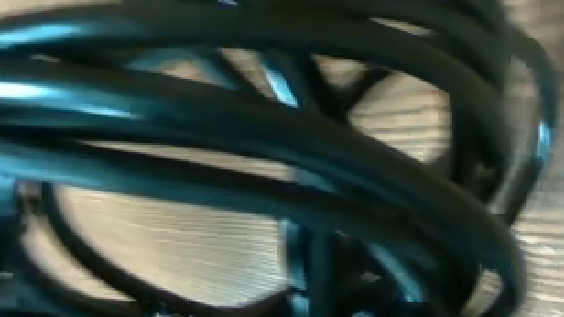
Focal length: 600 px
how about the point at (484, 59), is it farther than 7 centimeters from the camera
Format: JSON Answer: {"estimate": true}
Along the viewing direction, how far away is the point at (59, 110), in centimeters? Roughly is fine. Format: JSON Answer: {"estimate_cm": 7}
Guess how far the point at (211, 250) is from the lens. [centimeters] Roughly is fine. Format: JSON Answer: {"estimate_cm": 35}
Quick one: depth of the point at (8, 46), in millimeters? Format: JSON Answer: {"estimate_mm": 71}
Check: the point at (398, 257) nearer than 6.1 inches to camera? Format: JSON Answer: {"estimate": true}
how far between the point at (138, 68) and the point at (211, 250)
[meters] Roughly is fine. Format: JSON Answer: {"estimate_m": 0.28}
